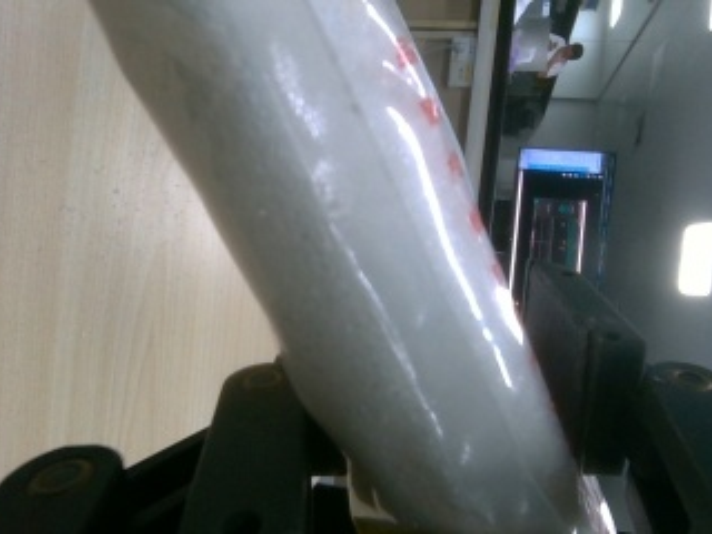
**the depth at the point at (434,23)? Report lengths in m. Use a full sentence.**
Along the camera's viewing axis, the point at (434,23) is 1.252 m out.

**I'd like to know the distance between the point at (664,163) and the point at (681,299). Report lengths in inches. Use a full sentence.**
The straight-line distance between the point at (664,163) and the point at (681,299) is 26.6 in.

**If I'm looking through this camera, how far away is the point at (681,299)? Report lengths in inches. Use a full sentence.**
The point at (681,299) has a depth from the camera of 82.1 in.

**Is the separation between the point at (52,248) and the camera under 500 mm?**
Yes

